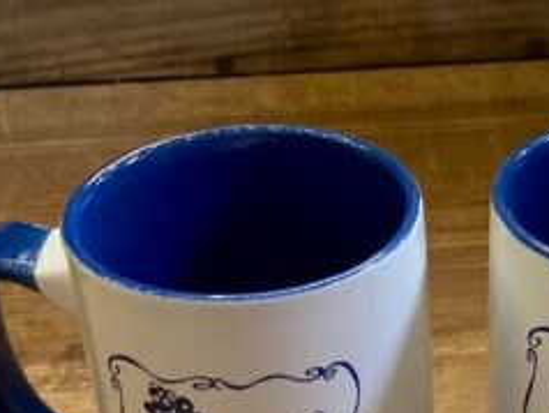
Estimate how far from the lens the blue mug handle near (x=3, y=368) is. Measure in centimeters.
~55.1cm
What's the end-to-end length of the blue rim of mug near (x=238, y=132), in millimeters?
~87mm
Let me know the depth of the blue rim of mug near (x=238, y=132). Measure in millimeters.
~550mm
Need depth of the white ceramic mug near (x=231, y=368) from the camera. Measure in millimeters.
~494mm
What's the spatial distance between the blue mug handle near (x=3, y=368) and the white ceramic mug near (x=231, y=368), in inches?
~3.4in
